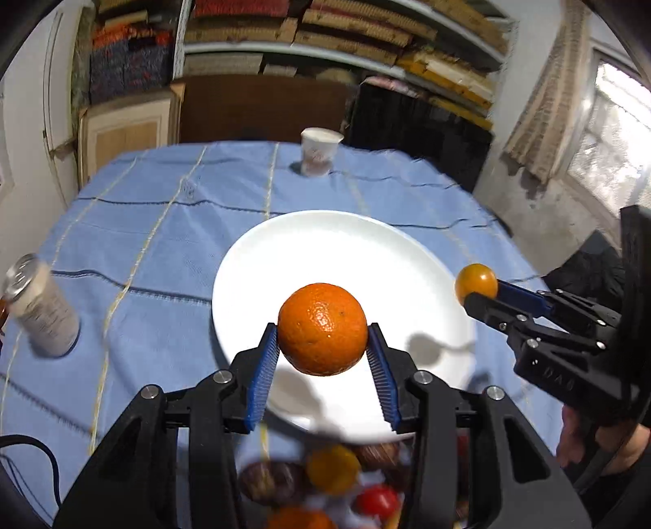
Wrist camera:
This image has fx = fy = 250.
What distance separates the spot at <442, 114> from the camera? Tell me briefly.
Close to 109.5 centimeters.
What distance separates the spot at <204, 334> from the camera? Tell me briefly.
Close to 20.1 centimeters.
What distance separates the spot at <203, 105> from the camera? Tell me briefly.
Close to 91.6 centimeters.
